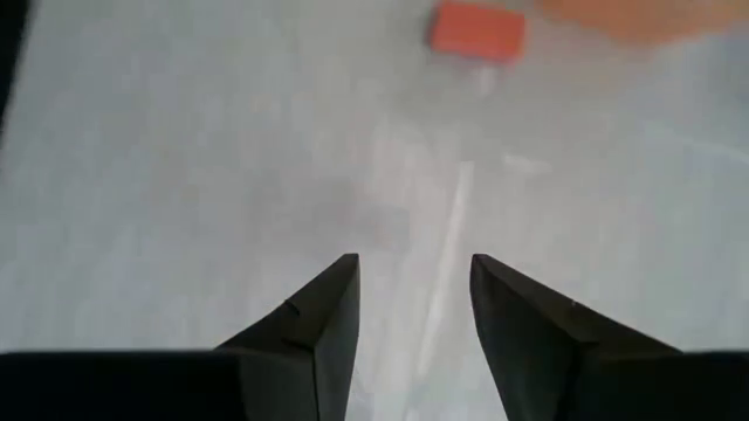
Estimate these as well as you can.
remaining stroke from the jaw tips to the orange block @ (x=480, y=30) ... 179 millimetres
Gripper-view vertical move to the orange block @ (x=480, y=30) ... up
sideways offset of the orange block @ (x=480, y=30) from fingertips ... right by 60 millimetres
